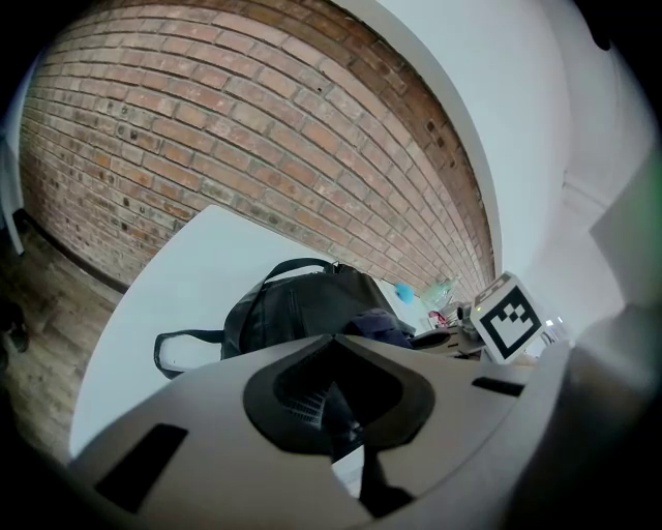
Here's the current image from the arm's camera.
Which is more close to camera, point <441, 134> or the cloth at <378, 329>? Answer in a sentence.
Of point <441, 134> and the cloth at <378, 329>, the one in front from the camera's view is the cloth at <378, 329>.
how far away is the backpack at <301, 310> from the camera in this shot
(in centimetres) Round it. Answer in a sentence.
From the viewpoint of this photo, the backpack at <301, 310> is 23 centimetres away.
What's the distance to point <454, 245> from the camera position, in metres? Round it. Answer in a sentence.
Point <454, 245> lies at roughly 0.80 metres from the camera.
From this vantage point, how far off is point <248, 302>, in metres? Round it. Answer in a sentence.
Point <248, 302> appears at a camera distance of 0.22 metres.
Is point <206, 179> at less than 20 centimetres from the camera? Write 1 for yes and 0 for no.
0
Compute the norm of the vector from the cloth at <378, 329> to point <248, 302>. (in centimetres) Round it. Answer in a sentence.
Going straight from the cloth at <378, 329> to point <248, 302> covers 20 centimetres.
